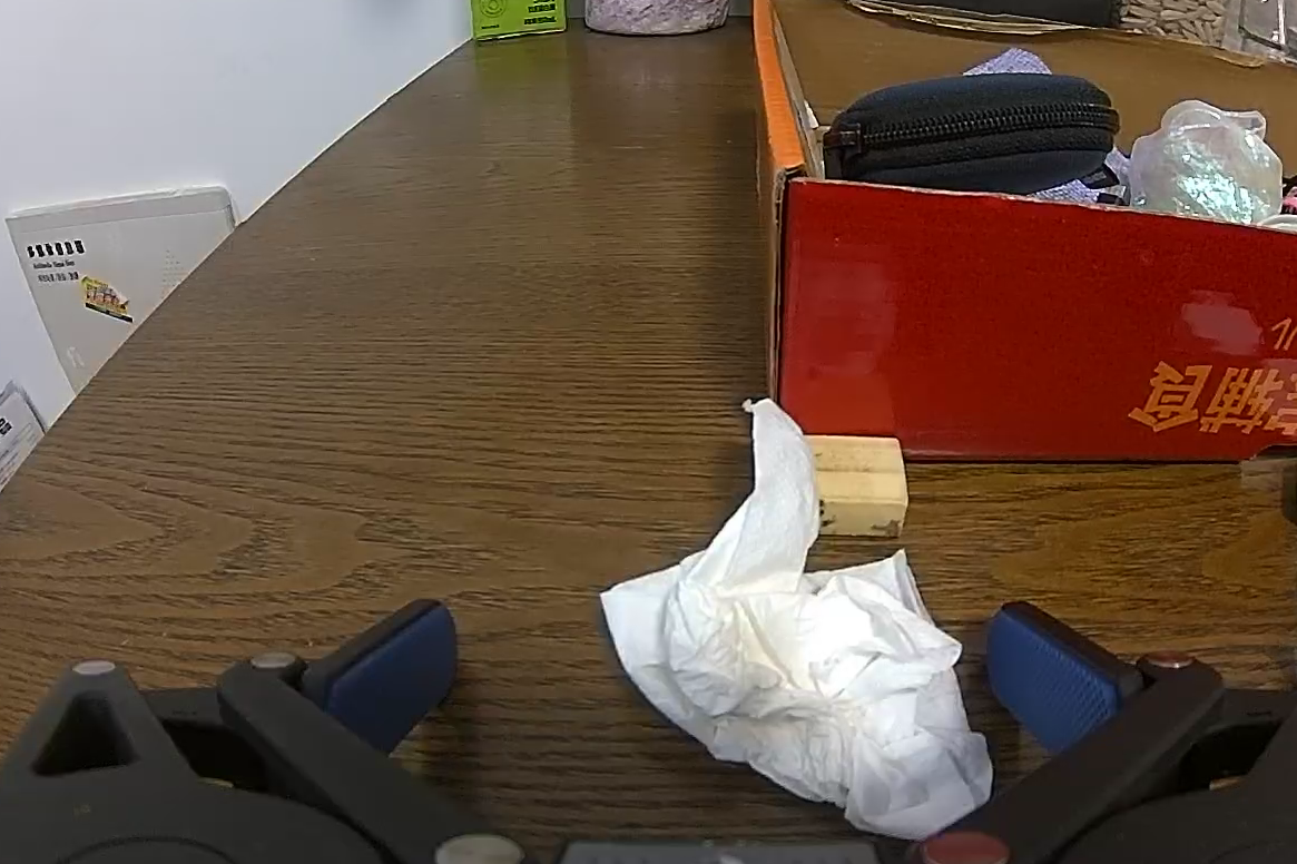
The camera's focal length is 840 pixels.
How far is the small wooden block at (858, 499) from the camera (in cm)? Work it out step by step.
Real span ≈ 2.3 cm
Edge pixels: (854, 436), (862, 538)
Span in the image = sqrt((862 - 854)^2 + (538 - 436)^2) = 102 px
Depth = focal length * real span / span in the image = 840 * 2.3 / 102 = 18.9 cm
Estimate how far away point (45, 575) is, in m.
0.17
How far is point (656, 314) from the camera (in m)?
0.26
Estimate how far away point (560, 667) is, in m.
0.16
